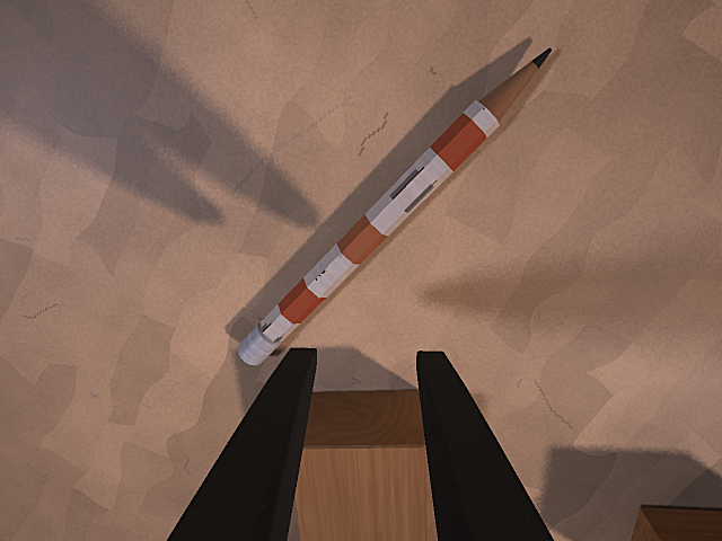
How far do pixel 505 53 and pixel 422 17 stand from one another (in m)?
0.02

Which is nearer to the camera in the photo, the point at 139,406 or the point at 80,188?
the point at 80,188

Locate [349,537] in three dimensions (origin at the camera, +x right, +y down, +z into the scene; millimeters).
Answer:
(-3, 76, 132)

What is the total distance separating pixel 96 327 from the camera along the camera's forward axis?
143mm

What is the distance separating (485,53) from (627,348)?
9.3cm

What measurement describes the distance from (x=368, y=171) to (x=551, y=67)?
51 millimetres

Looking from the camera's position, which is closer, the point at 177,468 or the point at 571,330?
the point at 571,330

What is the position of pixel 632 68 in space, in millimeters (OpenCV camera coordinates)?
(65, -49, 111)

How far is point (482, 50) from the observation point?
0.11 m

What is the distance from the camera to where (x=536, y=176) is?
121 mm

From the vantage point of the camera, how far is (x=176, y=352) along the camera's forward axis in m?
0.14

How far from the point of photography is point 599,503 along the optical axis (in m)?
0.15

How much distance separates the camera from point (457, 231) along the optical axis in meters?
0.13

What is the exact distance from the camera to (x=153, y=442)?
15.7cm

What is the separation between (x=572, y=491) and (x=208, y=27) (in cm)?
17.7

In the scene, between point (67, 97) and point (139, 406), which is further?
point (139, 406)

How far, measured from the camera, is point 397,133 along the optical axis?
119 mm
